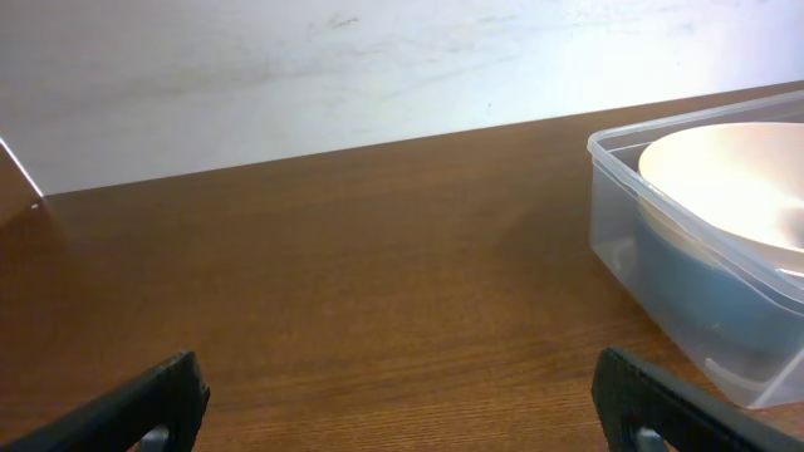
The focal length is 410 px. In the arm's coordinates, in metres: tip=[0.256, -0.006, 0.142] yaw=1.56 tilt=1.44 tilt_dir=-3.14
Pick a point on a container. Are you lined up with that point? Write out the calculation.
Container: pixel (721, 300)
Going straight down, the gripper lands: below the picture
Error right in the picture ≈ 0.159 m
Error up in the picture ≈ 0.097 m
Picture right, in the arm's axes = (cos(yaw), sin(yaw)) = (cos(1.56), sin(1.56)) = (0.011, 1.000)
Picture up, in the arm's axes = (-sin(yaw), cos(yaw)) = (-1.000, 0.011)
Move = error right * picture right + error up * picture up = 0.159 * (0.011, 1.000) + 0.097 * (-1.000, 0.011) = (-0.095, 0.160) m
New position = tip + move = (0.256, -0.006) + (-0.095, 0.160) = (0.161, 0.154) m
Length of the move = sqrt((-0.095)^2 + 0.160^2) = 0.186 m
Lined up (within 0.02 m)? 0.186 >= 0.02, so no
